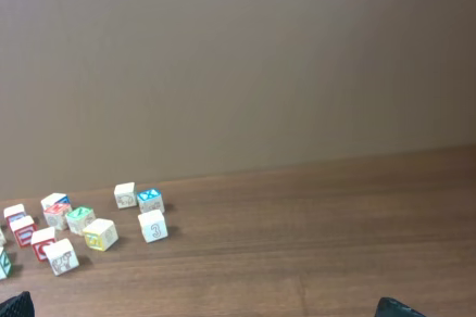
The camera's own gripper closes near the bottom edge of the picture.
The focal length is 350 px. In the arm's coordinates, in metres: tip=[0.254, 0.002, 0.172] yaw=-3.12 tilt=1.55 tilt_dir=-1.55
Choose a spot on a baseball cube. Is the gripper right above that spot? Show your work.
Baseball cube: at (99, 232)
Where the gripper would land: below the picture
Error right in the picture: about -0.159 m
Error up in the picture: about 0.316 m
Picture right, in the arm's axes = (cos(yaw), sin(yaw)) = (cos(-3.12), sin(-3.12)) = (-1.000, -0.022)
Picture up, in the arm's axes = (-sin(yaw), cos(yaw)) = (0.022, -1.000)
Move = error right * picture right + error up * picture up = -0.159 * (-1.000, -0.022) + 0.316 * (0.022, -1.000) = (0.166, -0.313) m
Target = tip + move = (0.254, 0.002) + (0.166, -0.313) = (0.420, -0.311) m
Length of the move = sqrt(0.166^2 + (-0.313)^2) = 0.354 m
Lined up (within 0.02 m)? 0.354 >= 0.02, so no
